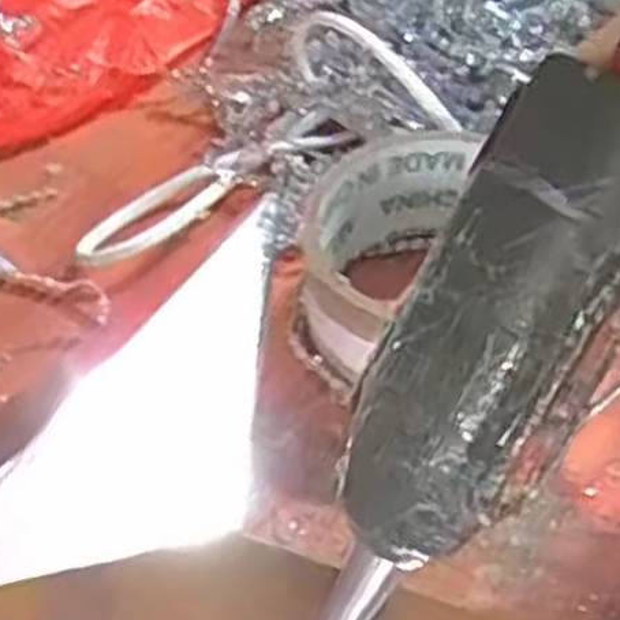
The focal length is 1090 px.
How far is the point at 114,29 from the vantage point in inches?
18.34

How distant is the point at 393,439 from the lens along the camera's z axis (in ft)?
0.478

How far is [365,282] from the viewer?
0.371 metres

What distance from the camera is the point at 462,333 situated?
0.458 feet

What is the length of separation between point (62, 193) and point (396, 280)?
132mm

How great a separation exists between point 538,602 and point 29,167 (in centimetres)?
25.4

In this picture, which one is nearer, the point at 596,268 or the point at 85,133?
the point at 596,268

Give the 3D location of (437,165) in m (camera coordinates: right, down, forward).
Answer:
(0.042, -0.047, 0.355)

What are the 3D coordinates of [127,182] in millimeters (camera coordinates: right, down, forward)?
(-68, -48, 413)

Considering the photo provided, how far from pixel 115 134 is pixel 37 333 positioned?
10.6 centimetres

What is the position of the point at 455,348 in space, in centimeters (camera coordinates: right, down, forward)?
(1.9, 0.5, 14.0)

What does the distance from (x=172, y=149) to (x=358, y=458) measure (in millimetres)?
295

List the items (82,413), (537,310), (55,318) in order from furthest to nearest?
1. (55,318)
2. (82,413)
3. (537,310)

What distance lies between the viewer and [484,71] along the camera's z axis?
411mm

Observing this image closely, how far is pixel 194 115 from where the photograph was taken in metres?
0.440

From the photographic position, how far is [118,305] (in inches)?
14.24

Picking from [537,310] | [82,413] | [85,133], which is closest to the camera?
[537,310]

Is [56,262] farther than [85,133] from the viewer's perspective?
No

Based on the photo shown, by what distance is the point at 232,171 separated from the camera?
1.303 feet

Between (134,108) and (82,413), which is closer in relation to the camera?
(82,413)

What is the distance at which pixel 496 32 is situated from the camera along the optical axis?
42.4cm

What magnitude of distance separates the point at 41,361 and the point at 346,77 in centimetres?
15.5
